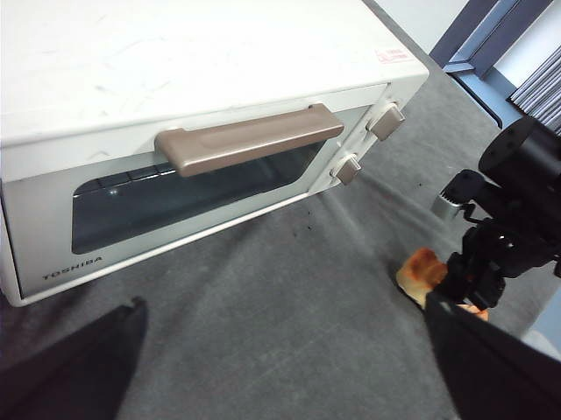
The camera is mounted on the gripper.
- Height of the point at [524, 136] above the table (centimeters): 22.4
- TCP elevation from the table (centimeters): 24.5
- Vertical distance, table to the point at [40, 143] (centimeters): 19.5
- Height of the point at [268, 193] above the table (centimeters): 5.9
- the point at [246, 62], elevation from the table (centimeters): 20.4
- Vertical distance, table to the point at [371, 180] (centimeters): 0.0
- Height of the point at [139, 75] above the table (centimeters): 20.4
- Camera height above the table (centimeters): 35.1
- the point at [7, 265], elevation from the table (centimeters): 9.2
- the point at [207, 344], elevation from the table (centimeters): 0.0
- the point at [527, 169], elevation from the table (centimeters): 21.0
